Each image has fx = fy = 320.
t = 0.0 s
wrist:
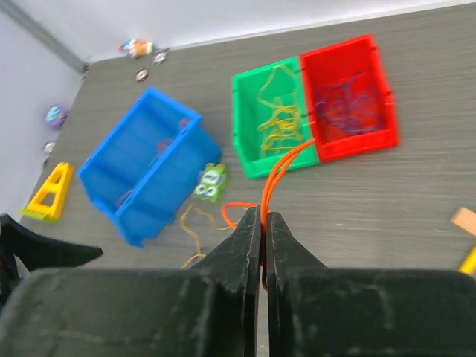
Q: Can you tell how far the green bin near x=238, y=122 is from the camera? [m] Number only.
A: 0.522
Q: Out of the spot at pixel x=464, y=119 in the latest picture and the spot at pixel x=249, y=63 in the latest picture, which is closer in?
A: spot at pixel x=464, y=119 in the latest picture
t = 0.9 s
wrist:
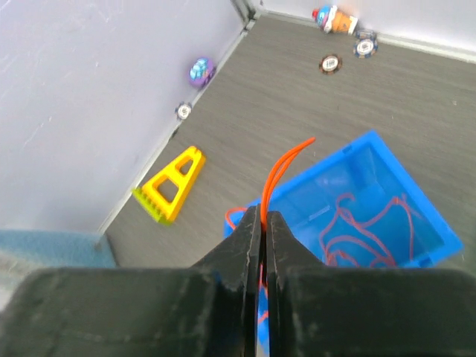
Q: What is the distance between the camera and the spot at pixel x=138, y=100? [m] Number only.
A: 0.642
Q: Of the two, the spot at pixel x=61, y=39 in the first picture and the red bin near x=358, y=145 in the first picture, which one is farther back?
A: spot at pixel x=61, y=39 in the first picture
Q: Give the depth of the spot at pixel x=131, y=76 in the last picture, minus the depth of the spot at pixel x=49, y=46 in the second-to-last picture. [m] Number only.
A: -0.292
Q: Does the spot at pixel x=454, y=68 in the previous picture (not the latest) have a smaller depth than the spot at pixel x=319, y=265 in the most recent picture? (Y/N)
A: N
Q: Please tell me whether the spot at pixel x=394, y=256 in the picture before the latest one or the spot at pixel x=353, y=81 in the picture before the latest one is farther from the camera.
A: spot at pixel x=353, y=81 in the picture before the latest one
